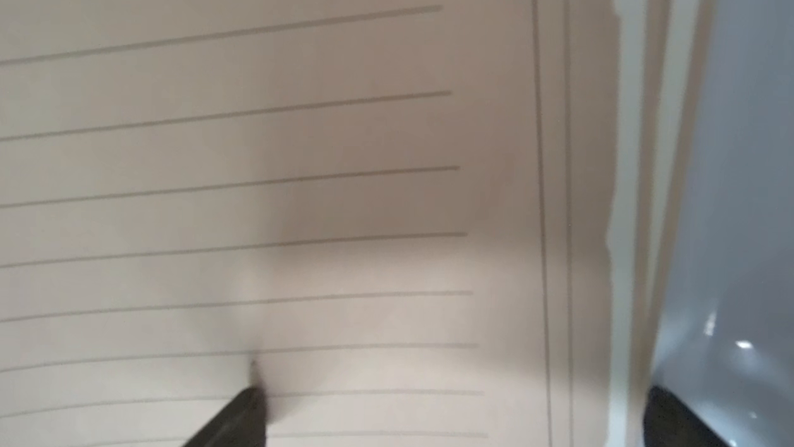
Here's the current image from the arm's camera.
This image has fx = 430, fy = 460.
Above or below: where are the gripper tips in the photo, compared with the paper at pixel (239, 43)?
below
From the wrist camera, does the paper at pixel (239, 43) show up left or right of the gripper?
left
